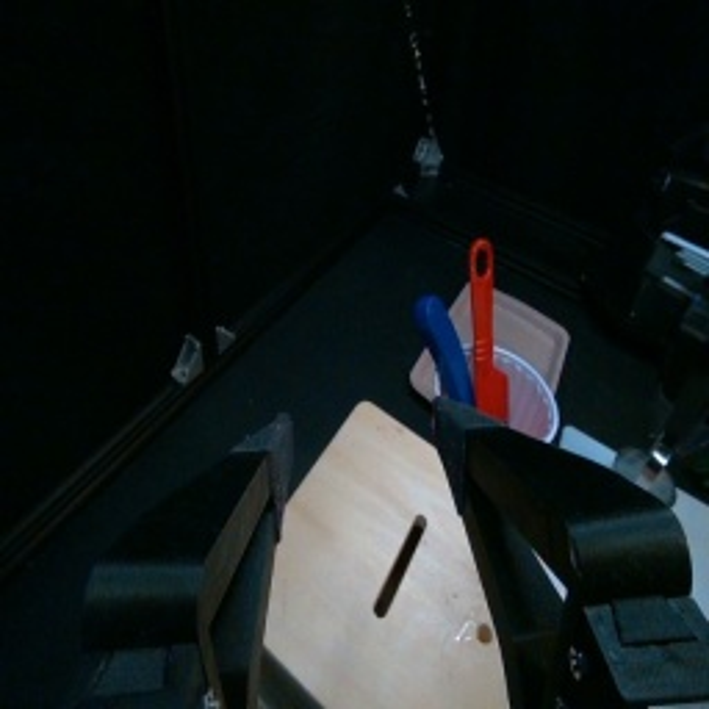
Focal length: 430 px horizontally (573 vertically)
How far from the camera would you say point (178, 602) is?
~6.4 cm
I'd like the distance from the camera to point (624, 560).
~6.5 cm
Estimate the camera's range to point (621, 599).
~6.6 cm
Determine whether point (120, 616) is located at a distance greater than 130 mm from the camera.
no
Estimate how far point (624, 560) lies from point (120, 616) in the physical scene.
~7.6 cm
